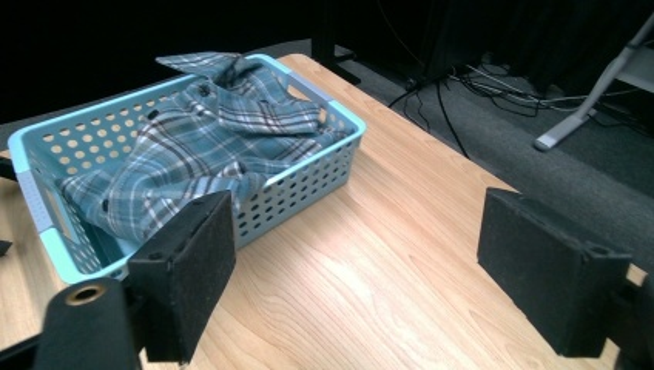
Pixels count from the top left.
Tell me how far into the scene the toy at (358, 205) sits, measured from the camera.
I'd need a view that shows the toy, and this one doesn't.
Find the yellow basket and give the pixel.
I can't see the yellow basket here.
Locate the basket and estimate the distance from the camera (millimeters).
(329, 173), 372 mm
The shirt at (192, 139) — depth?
321 mm
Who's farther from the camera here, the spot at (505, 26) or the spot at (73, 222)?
the spot at (505, 26)
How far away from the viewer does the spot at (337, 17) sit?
1579 mm
